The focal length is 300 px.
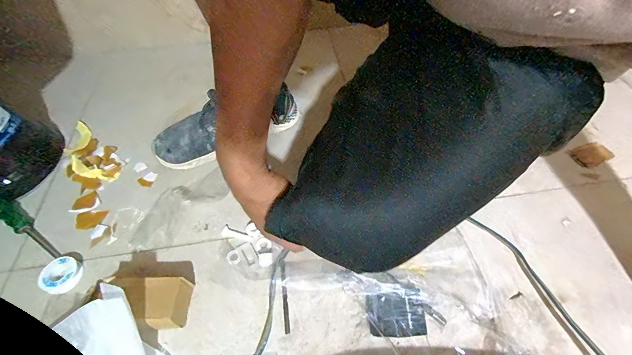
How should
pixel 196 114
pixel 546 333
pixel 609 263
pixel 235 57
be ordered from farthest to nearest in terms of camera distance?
pixel 196 114, pixel 609 263, pixel 546 333, pixel 235 57

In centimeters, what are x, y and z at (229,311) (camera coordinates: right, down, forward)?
(-12.2, 18.9, 42.7)

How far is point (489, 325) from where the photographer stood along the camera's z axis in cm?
39.2

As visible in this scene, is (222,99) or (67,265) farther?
(67,265)

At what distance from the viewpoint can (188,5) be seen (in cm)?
78.0

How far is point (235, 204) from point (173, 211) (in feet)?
0.35

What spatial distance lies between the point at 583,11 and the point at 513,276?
38.3cm

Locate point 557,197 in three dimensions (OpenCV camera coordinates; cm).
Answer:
(40.4, 3.4, 50.6)

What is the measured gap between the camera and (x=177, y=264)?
46.9 centimetres

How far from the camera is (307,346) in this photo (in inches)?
15.59

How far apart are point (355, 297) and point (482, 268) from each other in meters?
0.20

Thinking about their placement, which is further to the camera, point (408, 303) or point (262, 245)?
point (262, 245)

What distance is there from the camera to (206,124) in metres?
0.56

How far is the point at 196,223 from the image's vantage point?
1.671 feet

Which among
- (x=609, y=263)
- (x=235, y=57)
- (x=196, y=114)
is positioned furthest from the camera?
(x=196, y=114)

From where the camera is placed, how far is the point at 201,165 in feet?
1.87

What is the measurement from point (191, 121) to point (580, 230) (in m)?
0.68

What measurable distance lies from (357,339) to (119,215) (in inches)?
17.24

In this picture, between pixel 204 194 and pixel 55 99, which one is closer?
pixel 204 194

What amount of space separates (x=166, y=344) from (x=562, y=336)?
518 millimetres

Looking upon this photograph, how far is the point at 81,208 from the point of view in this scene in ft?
1.74

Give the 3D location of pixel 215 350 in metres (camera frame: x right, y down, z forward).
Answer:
(-0.133, 0.229, 0.402)

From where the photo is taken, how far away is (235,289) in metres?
0.44
